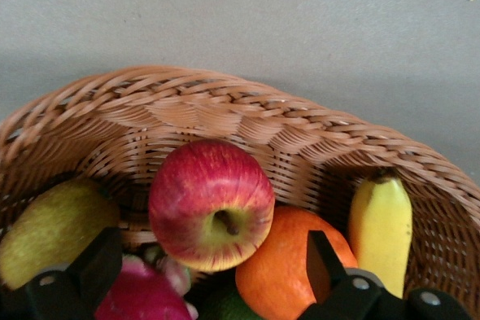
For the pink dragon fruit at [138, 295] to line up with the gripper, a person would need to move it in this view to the right.
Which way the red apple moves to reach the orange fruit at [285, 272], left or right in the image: right.
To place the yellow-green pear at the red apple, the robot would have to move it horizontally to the right in the image.
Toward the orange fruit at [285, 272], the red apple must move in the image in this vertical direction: down.
